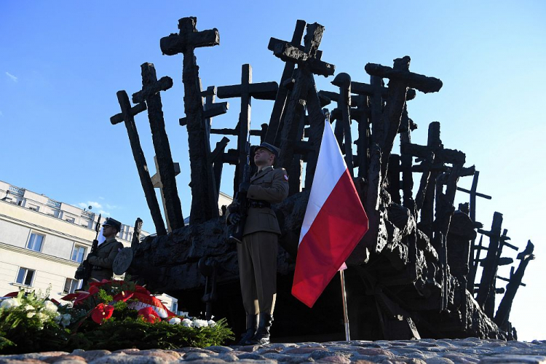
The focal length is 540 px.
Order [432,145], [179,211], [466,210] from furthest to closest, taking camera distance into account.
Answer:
1. [466,210]
2. [432,145]
3. [179,211]

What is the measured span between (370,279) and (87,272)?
447 centimetres

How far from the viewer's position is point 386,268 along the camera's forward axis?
25.5 feet

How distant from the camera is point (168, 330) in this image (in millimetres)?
4293

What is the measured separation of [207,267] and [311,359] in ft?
15.1

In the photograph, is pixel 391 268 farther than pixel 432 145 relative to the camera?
No

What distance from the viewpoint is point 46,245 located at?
26.9m

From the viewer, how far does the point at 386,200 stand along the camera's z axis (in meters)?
7.59

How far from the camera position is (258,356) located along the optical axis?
3.44 metres

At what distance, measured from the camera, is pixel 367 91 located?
9.63 metres

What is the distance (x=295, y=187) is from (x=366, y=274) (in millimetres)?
2530

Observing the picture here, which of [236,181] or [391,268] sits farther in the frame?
[236,181]

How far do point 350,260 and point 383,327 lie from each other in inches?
77.1

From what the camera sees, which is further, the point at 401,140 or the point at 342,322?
the point at 401,140

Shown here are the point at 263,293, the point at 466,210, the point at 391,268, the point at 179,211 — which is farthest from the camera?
the point at 466,210

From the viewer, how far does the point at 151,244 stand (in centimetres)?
887

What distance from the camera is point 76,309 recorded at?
4.68 metres

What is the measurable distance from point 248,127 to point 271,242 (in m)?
4.13

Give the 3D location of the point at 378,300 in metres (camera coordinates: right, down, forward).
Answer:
(1.57, 1.75, 8.00)

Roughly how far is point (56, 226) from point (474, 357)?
27.2 meters

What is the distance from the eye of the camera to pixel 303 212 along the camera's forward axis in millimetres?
6891

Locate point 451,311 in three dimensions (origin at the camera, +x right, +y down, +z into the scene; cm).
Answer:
(322, 234, 976)

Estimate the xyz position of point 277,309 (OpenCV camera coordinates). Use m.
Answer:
(0.06, 2.02, 8.59)
